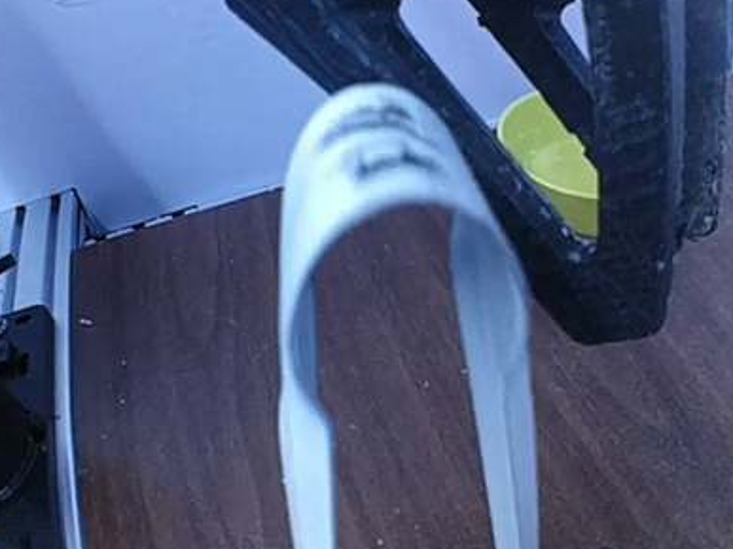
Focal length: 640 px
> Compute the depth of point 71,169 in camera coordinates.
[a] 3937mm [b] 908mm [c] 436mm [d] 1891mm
c
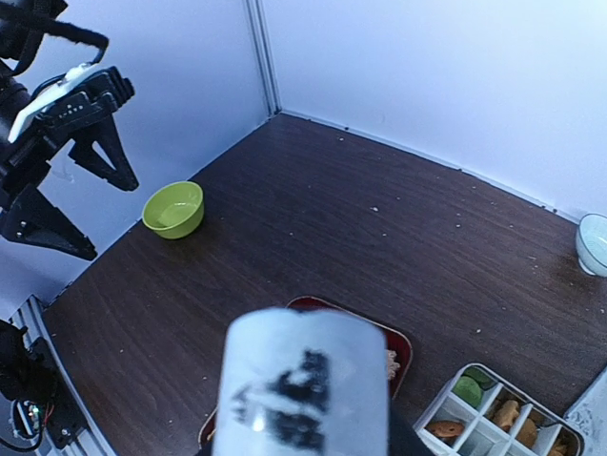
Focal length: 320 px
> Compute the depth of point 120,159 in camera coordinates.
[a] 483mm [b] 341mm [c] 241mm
c
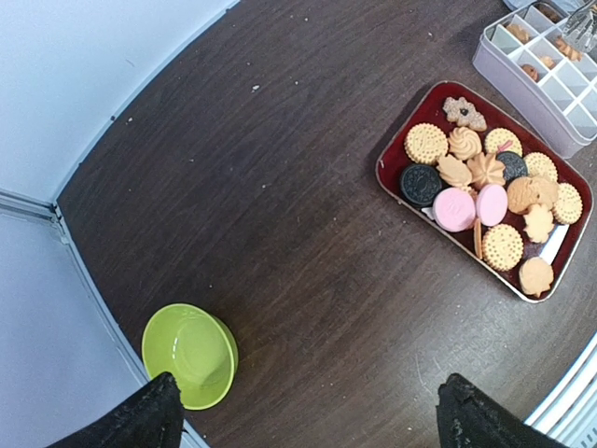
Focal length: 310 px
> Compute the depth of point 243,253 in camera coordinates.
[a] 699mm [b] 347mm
b
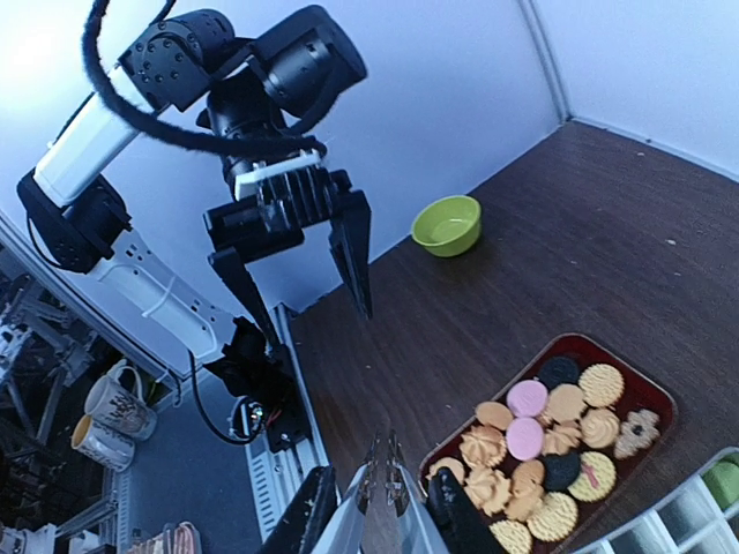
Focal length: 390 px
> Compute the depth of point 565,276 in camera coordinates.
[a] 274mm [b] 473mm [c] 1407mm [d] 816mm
b
